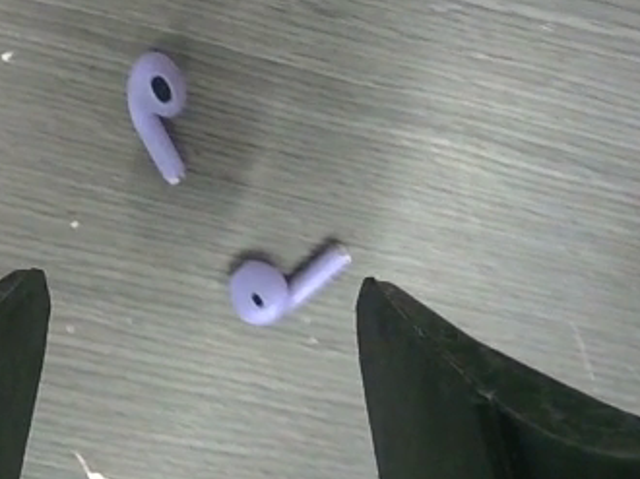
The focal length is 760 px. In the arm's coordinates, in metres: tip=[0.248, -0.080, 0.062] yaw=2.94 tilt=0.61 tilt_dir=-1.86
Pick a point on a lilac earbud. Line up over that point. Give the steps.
Lilac earbud: pixel (156, 80)
Where the gripper would land: (189, 216)
Offset right in the picture ≈ -0.008 m
Offset up in the picture ≈ 0.037 m
Picture right, in the arm's axes = (cos(yaw), sin(yaw)) = (cos(2.94), sin(2.94)) = (-0.980, 0.200)
Picture up, in the arm's axes = (-sin(yaw), cos(yaw)) = (-0.200, -0.980)
Move = offset right * picture right + offset up * picture up = -0.008 * (-0.980, 0.200) + 0.037 * (-0.200, -0.980) = (0.000, -0.038) m
Target = tip + move = (0.248, -0.080) + (0.000, -0.038) = (0.248, -0.118) m
Distance to move = sqrt(0.000^2 + (-0.038)^2) = 0.038 m
Lined up before the move (within 0.02 m)? 0.038 >= 0.02, so no
